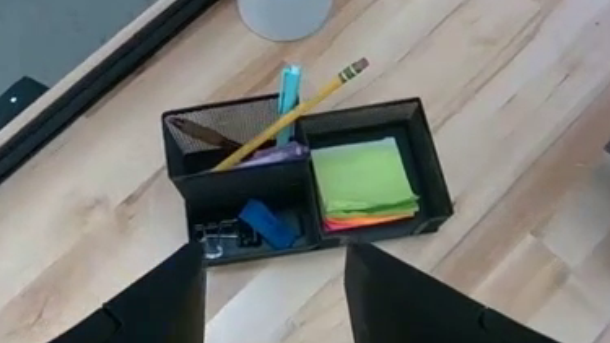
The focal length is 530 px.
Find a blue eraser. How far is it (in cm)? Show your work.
Position in the image: (269, 226)
Opposite edges: (246, 206), (290, 244)
Size in the image = sqrt((290 - 246)**2 + (244 - 206)**2) = 58 px
Real size ~ 4.9 cm
Depth = focal length * real size / size in the image = 530 * 4.9 / 58 = 44.8 cm
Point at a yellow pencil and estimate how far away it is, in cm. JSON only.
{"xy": [348, 73], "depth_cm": 34.8}
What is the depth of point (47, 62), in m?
1.566
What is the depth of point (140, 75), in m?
0.521
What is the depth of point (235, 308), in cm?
44.4
